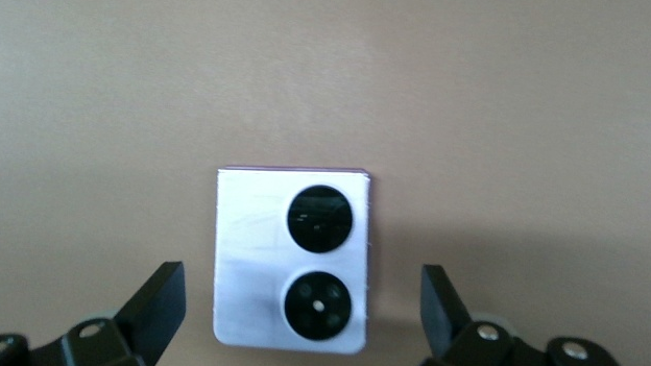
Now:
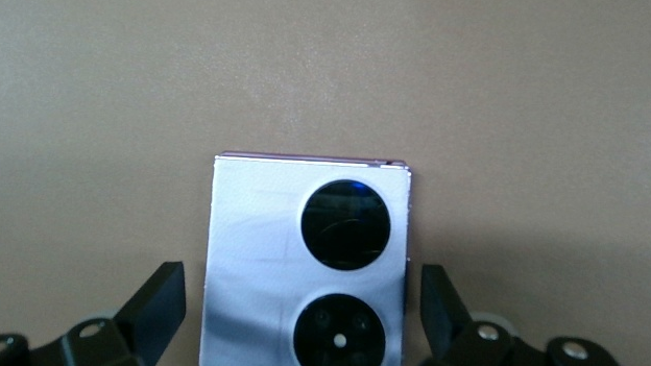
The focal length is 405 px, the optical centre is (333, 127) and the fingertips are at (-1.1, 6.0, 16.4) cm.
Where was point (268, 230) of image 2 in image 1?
[262, 225]
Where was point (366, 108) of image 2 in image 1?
[335, 127]
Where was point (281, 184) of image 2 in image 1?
[270, 189]
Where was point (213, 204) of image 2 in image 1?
[219, 207]
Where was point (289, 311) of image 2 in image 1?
[280, 285]
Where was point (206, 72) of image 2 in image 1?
[208, 102]
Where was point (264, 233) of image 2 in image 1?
[259, 227]
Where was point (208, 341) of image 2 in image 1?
[219, 311]
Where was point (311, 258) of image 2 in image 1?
[295, 245]
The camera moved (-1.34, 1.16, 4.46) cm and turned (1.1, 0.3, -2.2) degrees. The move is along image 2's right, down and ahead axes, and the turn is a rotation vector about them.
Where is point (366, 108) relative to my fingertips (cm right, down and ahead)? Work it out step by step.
Same point in image 1: (335, 127)
Lens distortion: small
With the camera's turn undone = (335, 127) rotated by (-1.1, -0.3, 2.2) degrees = (333, 135)
Disparity in x = 333 - 366 = -33 px
Pixels from centre = 333 - 333 = 0 px
Depth = (focal length * move right - pixels from centre * move ahead) / disparity = (405 * (-1.34) - 0 * 4.46) / (-33) = (-542.7 - 0) / (-33) = -542.7 / (-33) = 16.4 cm
Right of the camera = (x - centre x) * depth / focal length = (366 - 333) * 16.4 / 405 = 1.3 cm
Down from the camera = (y - centre y) * depth / focal length = (108 - 127) * 16.4 / 405 = -0.8 cm
Offset = (right, down, depth) - fingertips = (1.3, -0.8, 16.4) - (-1.1, 6.0, 16.4) = (2.4, -6.8, 0.0) cm
Between the fingers? no
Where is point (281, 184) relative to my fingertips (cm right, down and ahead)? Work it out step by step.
Same point in image 1: (270, 189)
Lens distortion: small
With the camera's turn undone = (270, 189) rotated by (-1.1, -0.3, 2.2) degrees = (265, 195)
Disparity in x = 265 - 281 = -16 px
Pixels from centre = 265 - 333 = -68 px
Depth = (focal length * move right - pixels from centre * move ahead) / disparity = (405 * (-1.34) - (-68) * 4.46) / (-16) = (-542.7 - (-303.28)) / (-16) = -239.42 / (-16) = 15.0 cm
Right of the camera = (x - centre x) * depth / focal length = (281 - 333) * 15.0 / 405 = -1.9 cm
Down from the camera = (y - centre y) * depth / focal length = (184 - 127) * 15.0 / 405 = 2.1 cm
Offset = (right, down, depth) - fingertips = (-1.9, 2.1, 15.0) - (-1.1, 6.0, 16.4) = (-0.8, -3.9, -1.4) cm
Between the fingers? no
